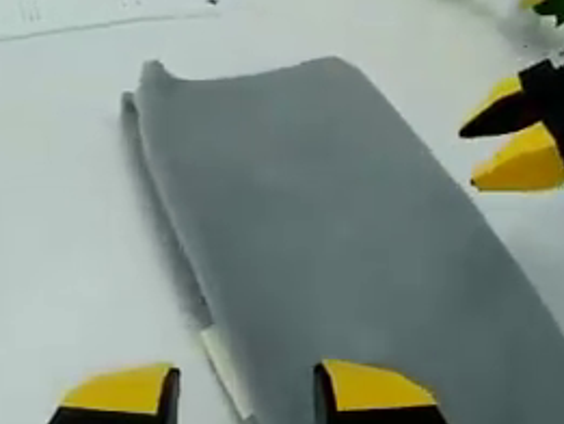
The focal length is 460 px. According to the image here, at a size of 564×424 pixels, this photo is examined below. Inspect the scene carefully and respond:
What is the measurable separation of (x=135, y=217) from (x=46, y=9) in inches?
8.10

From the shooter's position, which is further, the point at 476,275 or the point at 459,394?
the point at 476,275

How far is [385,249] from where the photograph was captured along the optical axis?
224 mm

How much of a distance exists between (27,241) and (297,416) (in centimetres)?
13.5

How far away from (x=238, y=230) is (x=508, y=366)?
0.15m

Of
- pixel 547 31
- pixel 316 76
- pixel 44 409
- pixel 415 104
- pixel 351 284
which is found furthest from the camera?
pixel 547 31

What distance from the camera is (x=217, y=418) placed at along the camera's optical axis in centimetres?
16.3

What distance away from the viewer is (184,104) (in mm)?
243

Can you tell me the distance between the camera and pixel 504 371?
0.658ft

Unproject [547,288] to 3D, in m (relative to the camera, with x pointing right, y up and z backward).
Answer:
(0.177, -0.055, -0.267)

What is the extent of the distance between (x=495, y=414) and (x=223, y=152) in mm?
188

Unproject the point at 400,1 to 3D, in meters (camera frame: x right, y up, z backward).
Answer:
(0.150, 0.258, -0.513)

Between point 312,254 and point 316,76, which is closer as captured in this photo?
point 312,254

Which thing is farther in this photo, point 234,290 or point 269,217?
point 269,217

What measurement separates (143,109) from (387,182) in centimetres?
14.0

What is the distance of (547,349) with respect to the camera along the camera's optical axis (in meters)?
0.22

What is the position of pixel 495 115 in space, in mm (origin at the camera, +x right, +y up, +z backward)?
(122, 52, -236)

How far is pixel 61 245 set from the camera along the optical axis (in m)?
0.19

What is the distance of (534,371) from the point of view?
205 mm

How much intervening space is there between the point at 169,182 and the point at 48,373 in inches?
4.02

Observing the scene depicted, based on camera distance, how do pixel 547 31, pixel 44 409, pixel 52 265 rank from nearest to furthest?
pixel 44 409 → pixel 52 265 → pixel 547 31

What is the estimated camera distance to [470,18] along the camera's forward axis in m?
0.57

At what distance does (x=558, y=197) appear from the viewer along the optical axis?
0.34 meters
